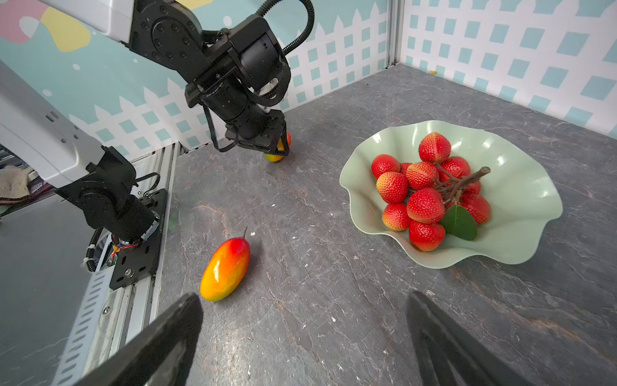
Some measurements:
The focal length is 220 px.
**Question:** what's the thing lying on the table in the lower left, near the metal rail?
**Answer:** it's a red and yellow mango.

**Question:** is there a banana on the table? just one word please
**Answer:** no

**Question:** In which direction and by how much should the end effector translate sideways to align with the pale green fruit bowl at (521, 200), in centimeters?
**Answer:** right: 25.1 cm

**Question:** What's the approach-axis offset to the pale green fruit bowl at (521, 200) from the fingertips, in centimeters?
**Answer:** 14.7 cm

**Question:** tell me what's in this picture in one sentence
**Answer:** a robot arm reaches over a dark grey marbled table that has a red and yellow mango and a wavy-edged pale green bowl of red lychee-like fruit on it, with pastel patterned panels behind.

